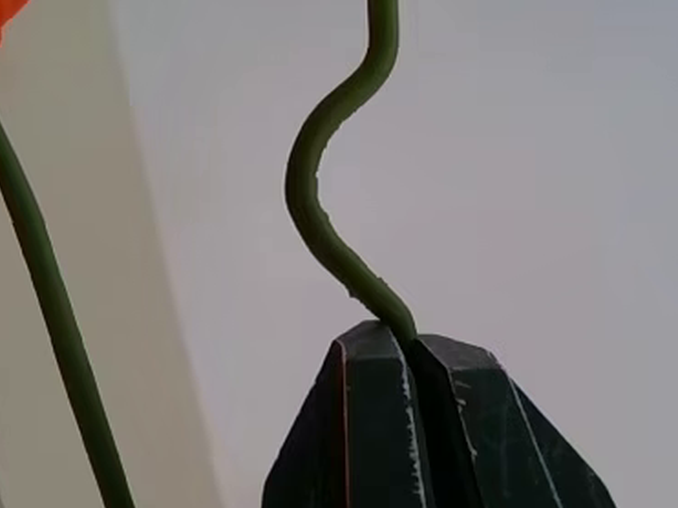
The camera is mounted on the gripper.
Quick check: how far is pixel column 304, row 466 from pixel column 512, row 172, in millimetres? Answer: 579 mm
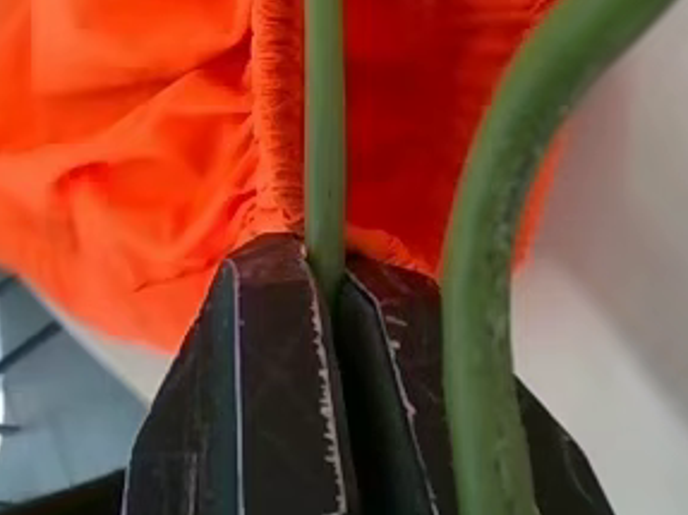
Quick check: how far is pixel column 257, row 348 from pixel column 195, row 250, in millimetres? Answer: 87 mm
